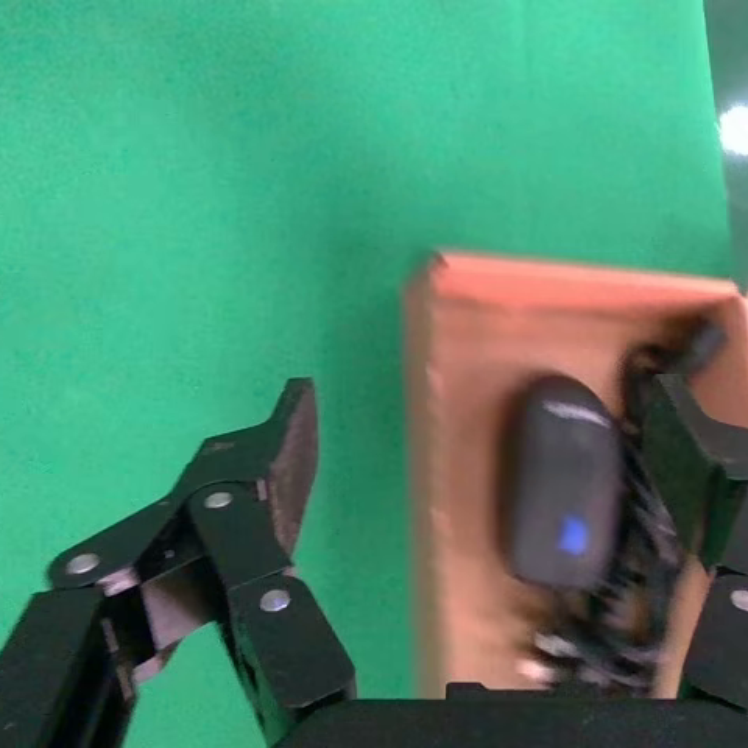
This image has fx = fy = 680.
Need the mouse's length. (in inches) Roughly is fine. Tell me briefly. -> 4 inches or so.
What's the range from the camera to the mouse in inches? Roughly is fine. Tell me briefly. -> About 13 inches.
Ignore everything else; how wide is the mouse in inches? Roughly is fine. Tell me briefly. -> That'd be about 2 inches.
